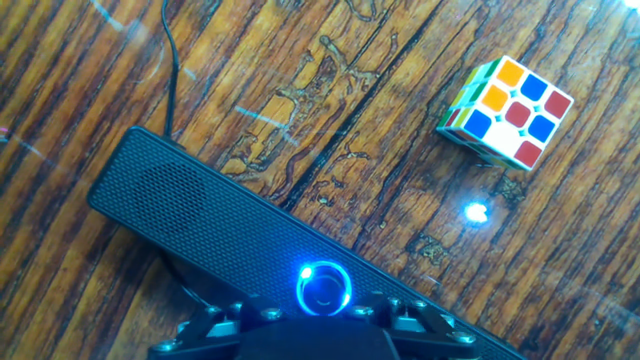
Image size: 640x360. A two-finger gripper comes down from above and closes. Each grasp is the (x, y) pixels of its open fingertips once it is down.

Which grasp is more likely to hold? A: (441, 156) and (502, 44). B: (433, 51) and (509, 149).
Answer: A

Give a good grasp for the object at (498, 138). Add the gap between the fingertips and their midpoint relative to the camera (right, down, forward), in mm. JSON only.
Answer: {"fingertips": [[457, 166], [542, 71]], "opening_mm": 90, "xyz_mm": [127, -41, 324]}

